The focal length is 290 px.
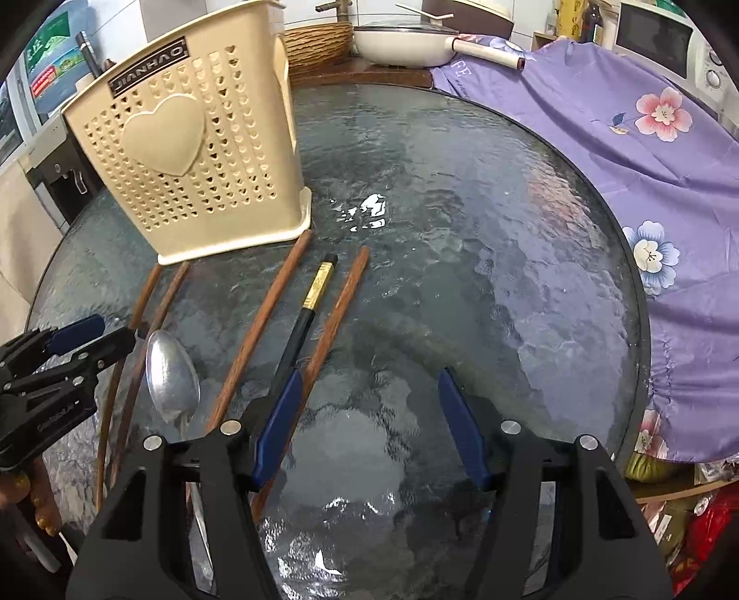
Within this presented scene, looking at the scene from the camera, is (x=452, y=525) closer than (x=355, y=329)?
Yes

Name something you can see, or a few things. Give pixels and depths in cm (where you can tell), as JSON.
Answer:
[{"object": "gold band", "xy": [316, 287]}, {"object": "steel spoon", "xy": [170, 374], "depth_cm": 11.6}, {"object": "purple flowered cloth", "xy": [623, 138]}, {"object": "white pan", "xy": [402, 44]}, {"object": "cream perforated utensil holder", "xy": [194, 153], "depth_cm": 12.0}]

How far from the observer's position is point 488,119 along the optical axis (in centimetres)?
32.8

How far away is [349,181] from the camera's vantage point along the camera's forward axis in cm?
23.0

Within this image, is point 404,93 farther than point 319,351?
Yes

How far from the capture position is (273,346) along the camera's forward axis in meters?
0.146

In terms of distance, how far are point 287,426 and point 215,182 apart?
5.57 inches

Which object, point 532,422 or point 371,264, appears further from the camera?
point 371,264

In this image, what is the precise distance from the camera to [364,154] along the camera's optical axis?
0.847ft

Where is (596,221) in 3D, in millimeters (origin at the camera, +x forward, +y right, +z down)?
(199, 216, -73)

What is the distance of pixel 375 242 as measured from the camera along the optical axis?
18.6 centimetres

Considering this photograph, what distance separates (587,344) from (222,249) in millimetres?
255

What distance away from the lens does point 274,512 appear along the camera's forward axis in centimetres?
9.7

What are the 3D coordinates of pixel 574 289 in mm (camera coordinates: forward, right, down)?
(159, 141, -6)

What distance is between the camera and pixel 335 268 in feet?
0.573

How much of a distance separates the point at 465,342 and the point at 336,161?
0.207 m

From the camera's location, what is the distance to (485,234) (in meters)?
0.188

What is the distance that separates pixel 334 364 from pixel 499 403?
0.086m
